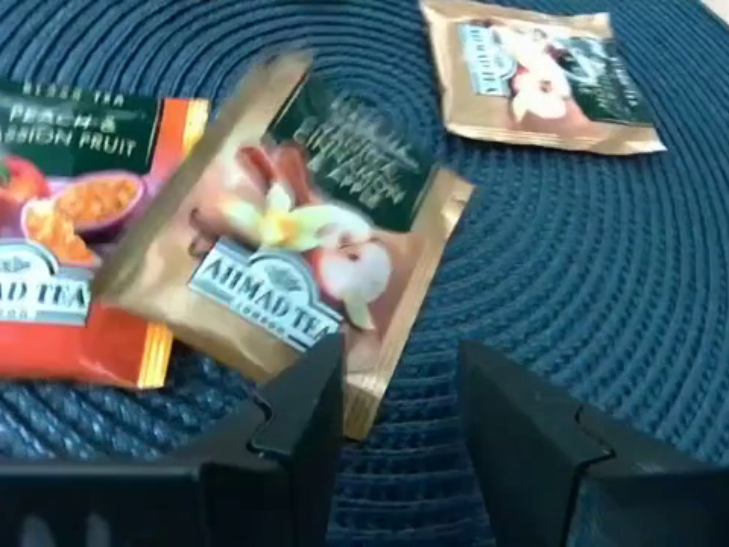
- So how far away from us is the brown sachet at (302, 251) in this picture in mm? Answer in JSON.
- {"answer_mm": 115}
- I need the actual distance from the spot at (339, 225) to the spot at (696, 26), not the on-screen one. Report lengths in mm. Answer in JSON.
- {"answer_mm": 194}
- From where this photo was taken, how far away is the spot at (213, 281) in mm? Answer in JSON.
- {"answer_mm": 106}
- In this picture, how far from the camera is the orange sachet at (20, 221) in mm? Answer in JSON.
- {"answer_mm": 106}
